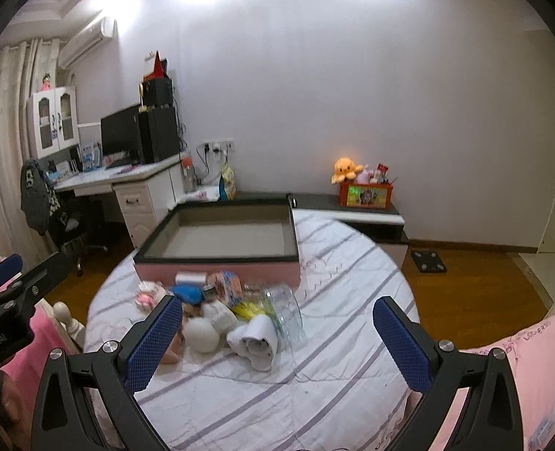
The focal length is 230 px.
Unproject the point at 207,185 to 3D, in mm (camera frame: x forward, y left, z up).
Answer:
(1640, 524, 301)

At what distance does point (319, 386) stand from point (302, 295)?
148 millimetres

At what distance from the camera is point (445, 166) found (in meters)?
1.294

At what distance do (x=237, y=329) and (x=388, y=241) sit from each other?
1.204m

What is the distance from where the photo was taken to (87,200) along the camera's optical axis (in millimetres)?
1460

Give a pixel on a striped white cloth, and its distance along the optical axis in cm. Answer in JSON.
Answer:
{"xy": [336, 379], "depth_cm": 20.3}

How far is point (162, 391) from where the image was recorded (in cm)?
18.2

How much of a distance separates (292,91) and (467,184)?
4.879 feet

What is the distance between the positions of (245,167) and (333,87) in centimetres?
81.7

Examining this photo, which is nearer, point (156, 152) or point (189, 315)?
point (189, 315)

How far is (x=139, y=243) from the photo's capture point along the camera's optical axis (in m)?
1.349

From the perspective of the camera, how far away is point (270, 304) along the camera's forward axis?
10.82 inches

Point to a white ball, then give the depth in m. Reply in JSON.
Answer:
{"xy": [203, 334], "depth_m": 0.233}

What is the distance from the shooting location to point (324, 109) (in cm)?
130.1

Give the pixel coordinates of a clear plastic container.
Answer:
[286,312]

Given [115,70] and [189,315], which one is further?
[115,70]

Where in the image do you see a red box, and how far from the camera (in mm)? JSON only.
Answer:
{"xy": [365, 196], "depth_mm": 1304}

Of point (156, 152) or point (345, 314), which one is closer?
point (345, 314)

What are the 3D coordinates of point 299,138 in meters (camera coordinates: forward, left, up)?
(1.415, -0.144, 0.571)

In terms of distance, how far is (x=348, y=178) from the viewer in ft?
4.217

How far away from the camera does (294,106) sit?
1323mm
